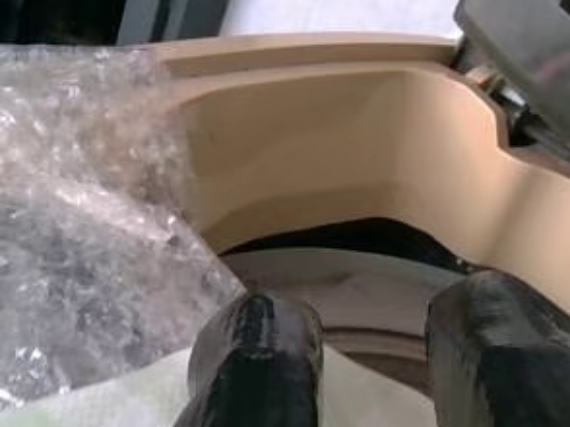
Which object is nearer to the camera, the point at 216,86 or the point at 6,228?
the point at 6,228

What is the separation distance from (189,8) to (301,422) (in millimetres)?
753

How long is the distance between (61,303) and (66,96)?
84 mm

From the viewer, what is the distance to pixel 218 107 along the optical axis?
1.050 ft

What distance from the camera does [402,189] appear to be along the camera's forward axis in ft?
1.44

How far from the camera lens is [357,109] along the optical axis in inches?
15.32

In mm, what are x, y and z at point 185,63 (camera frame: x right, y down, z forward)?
(-37, -57, 303)

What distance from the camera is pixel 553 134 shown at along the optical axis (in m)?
0.41

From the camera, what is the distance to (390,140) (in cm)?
41.5

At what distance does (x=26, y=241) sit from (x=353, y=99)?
0.23 metres

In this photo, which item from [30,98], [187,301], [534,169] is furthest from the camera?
[534,169]

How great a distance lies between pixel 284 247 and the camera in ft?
1.36

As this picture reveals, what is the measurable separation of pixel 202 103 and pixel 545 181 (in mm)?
195

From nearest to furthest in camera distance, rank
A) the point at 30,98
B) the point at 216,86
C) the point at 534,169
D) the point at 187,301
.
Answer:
the point at 187,301 → the point at 30,98 → the point at 216,86 → the point at 534,169

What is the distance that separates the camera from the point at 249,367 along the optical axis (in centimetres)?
7.4

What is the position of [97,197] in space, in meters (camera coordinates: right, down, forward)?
(-0.049, -0.004, 0.209)

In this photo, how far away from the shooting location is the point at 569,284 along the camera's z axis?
412 millimetres

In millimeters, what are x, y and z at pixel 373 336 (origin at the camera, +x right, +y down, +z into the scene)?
(52, 71, 440)

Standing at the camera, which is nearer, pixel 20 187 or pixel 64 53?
pixel 20 187

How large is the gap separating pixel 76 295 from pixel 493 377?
128 millimetres

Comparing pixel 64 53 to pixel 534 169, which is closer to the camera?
pixel 64 53

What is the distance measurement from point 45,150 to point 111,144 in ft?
0.06

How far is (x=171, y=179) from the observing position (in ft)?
0.81
